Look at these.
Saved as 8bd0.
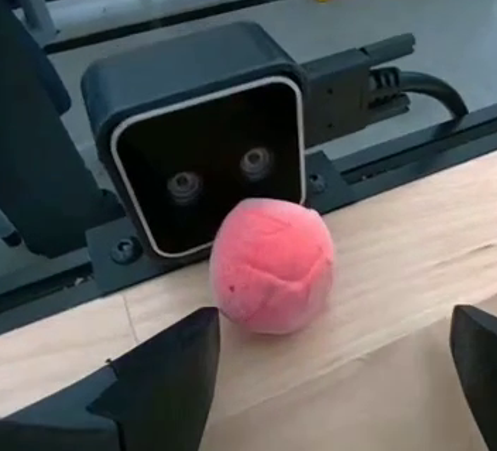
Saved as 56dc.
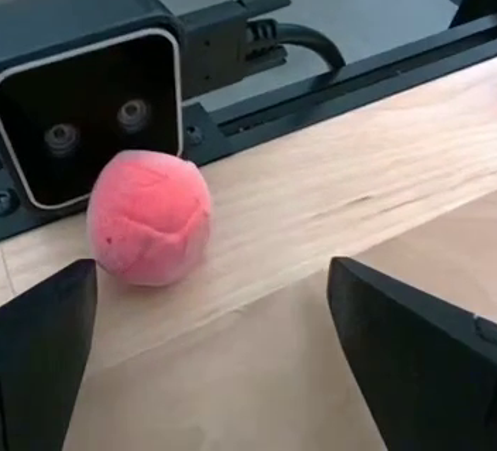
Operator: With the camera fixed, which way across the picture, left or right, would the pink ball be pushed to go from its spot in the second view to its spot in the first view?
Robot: Right.
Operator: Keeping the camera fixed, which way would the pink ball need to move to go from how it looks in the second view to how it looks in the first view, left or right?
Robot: Right.
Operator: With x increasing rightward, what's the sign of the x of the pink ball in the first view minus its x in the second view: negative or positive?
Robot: Positive.
